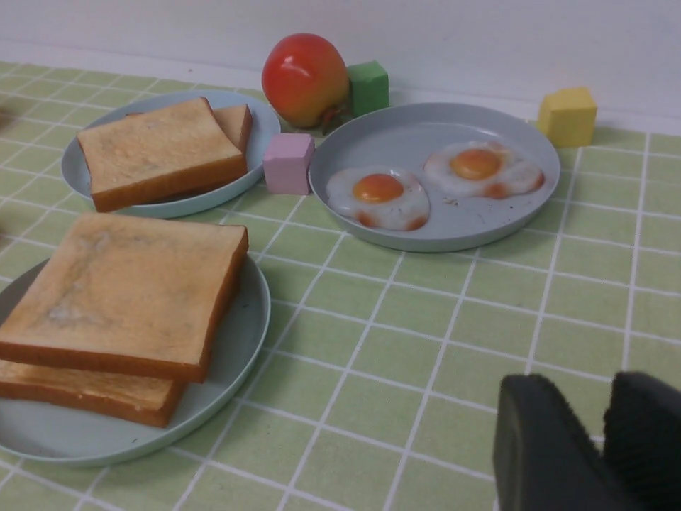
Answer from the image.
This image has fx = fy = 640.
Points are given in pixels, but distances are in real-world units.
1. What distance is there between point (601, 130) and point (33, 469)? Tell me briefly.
48.6 centimetres
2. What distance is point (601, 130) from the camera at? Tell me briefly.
Estimated at 54.7 centimetres.
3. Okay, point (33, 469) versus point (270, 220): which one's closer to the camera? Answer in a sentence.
That's point (33, 469).
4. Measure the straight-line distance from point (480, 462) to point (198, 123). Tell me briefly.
35.8 centimetres
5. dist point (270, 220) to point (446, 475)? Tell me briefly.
roughly 24.3 centimetres
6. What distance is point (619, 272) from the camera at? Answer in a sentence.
That's 41.8 centimetres.
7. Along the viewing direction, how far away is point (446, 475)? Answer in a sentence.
Its depth is about 31.8 centimetres.
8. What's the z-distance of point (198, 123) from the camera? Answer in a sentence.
The depth is 53.8 centimetres.
